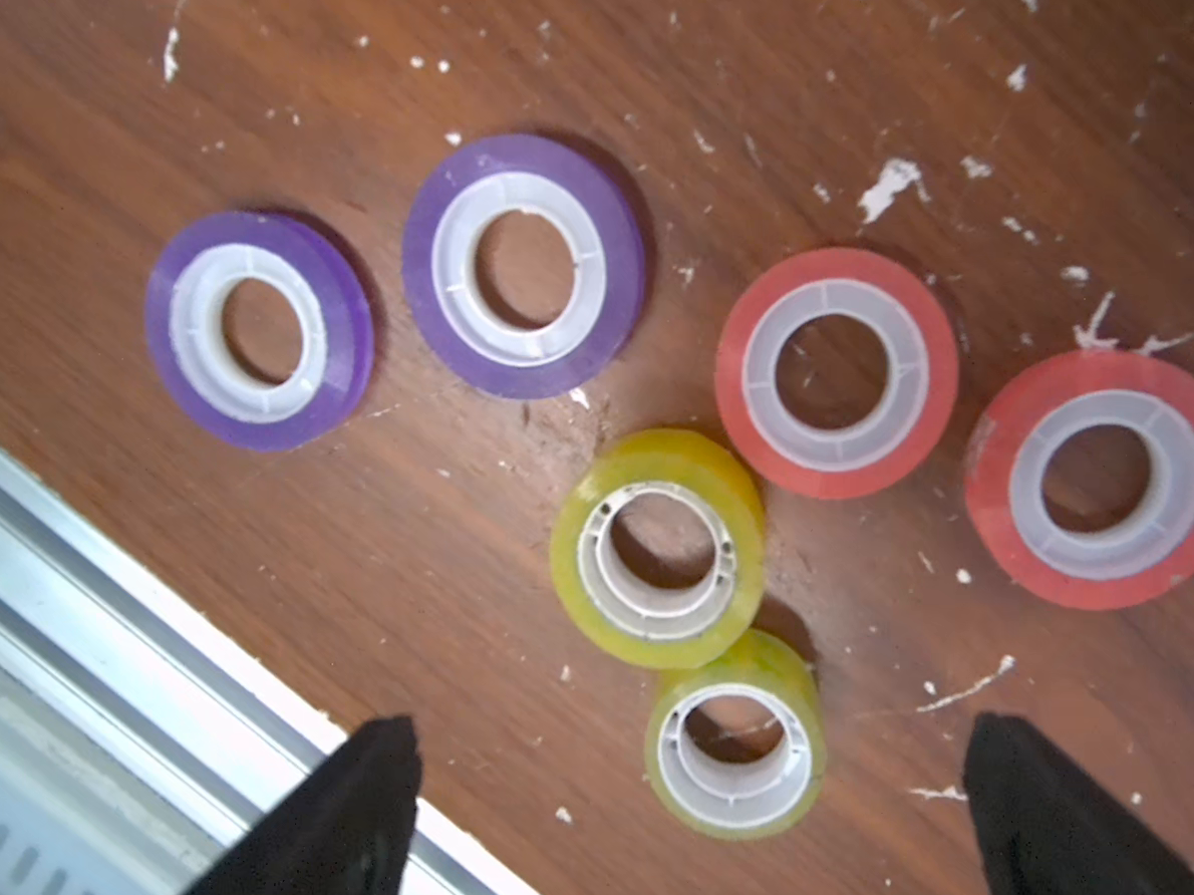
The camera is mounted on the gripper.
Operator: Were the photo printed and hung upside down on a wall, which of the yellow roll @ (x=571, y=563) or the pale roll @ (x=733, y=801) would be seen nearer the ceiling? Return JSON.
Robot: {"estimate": "the pale roll"}
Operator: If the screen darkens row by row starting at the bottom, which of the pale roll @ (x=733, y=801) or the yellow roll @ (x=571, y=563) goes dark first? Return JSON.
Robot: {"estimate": "the pale roll"}
